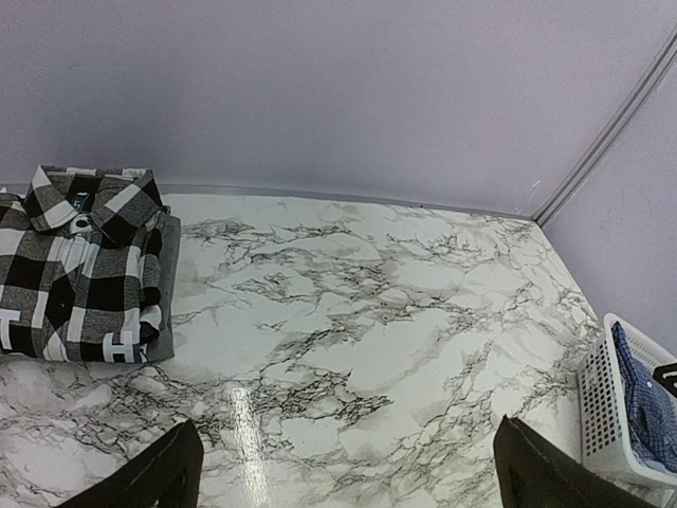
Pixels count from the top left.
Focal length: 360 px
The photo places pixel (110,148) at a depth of 39cm.
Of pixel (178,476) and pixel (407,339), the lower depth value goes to pixel (178,476).
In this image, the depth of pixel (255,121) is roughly 44cm.
